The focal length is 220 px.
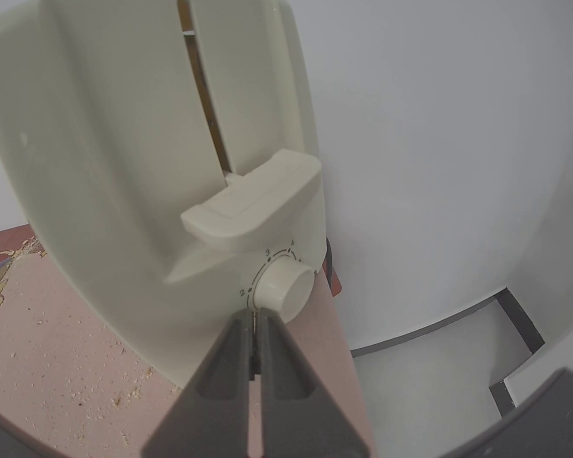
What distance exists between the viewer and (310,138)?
9.8 centimetres

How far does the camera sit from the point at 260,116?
74 millimetres

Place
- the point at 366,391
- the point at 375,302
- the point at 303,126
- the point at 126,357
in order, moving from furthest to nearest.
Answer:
the point at 366,391 > the point at 375,302 > the point at 126,357 > the point at 303,126

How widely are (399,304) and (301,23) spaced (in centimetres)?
64.7

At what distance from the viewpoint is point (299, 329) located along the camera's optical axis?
0.129m

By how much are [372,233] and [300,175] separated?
0.347m

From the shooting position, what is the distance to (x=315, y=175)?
79 millimetres

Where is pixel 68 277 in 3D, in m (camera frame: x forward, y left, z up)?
(0.039, 0.051, -0.014)

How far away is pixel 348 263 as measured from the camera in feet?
1.418

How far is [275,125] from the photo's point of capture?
0.082 m

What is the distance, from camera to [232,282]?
8.1 centimetres

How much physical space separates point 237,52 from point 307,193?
5.3 centimetres

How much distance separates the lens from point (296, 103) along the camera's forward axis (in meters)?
0.084

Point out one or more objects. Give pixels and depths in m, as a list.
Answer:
- round dial [283,288]: 0.091 m

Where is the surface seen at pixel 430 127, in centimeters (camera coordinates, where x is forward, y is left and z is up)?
(27.5, -21.1, 13.7)

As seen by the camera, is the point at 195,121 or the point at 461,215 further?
the point at 461,215

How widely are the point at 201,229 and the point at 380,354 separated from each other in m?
0.936

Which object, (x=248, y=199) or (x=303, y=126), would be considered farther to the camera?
(x=303, y=126)
